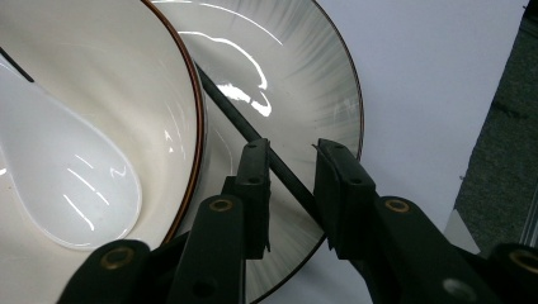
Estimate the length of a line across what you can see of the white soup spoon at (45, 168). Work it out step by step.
Actual size ≈ 3.9 cm
Opposite edges: (20, 199), (84, 123)
Size in pixels = √((84 - 20)² + (199 - 123)²) = 99 px
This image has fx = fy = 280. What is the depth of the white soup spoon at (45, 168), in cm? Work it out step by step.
Distance from the camera = focal length × actual size / size in pixels = 280 × 3.9 / 99 = 11.0 cm
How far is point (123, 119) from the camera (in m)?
0.13
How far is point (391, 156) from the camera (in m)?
0.15
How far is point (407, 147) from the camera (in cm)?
14.9
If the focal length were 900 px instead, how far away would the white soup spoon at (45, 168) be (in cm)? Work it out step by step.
Distance from the camera = focal length × actual size / size in pixels = 900 × 3.9 / 99 = 35.5 cm
